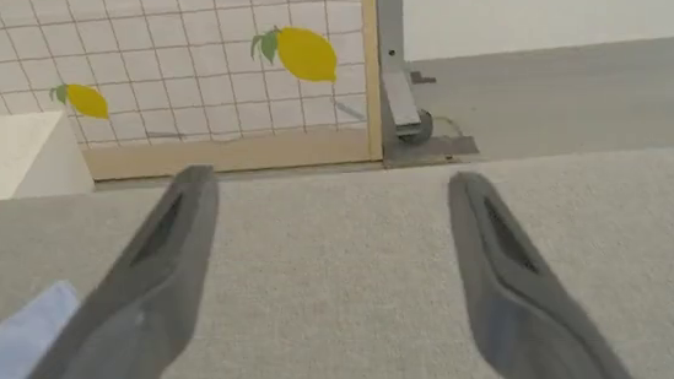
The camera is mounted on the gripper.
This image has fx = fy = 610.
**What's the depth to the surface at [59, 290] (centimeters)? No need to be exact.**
32 centimeters

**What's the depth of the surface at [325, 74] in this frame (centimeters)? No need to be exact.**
87 centimeters

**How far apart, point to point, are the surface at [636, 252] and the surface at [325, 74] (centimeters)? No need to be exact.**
61 centimeters

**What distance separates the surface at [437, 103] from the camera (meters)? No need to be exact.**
1.08 meters

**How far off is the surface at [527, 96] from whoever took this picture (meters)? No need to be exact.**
1.08 meters

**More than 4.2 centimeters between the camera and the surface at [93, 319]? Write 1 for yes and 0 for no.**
1

